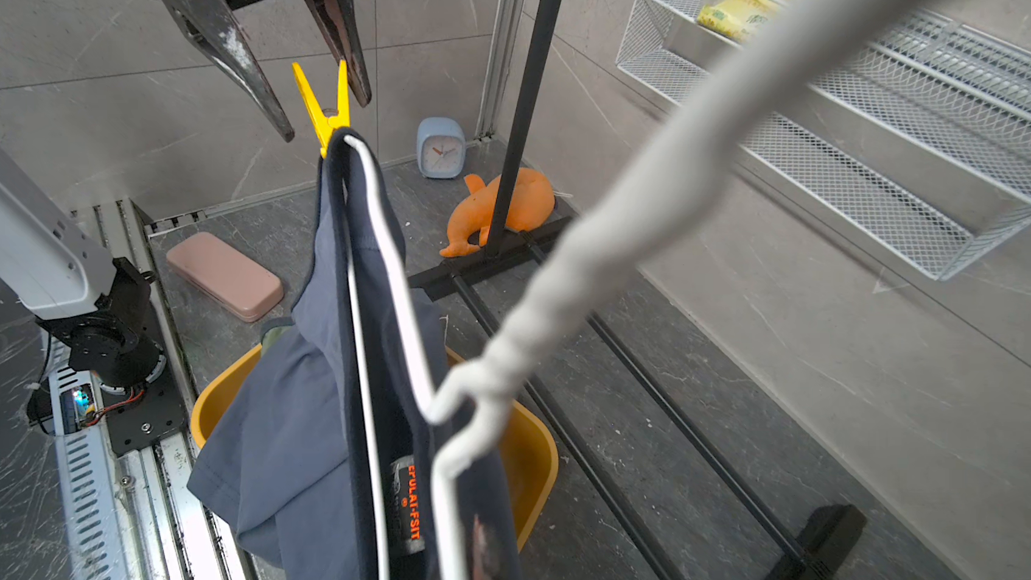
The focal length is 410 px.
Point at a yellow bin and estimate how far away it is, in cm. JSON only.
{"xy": [527, 449], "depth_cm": 48.6}
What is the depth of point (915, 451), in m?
0.525
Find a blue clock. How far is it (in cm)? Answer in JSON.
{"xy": [439, 132], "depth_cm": 75.2}
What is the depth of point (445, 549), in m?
0.070
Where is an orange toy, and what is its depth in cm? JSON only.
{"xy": [532, 206], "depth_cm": 70.5}
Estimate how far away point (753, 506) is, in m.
0.524
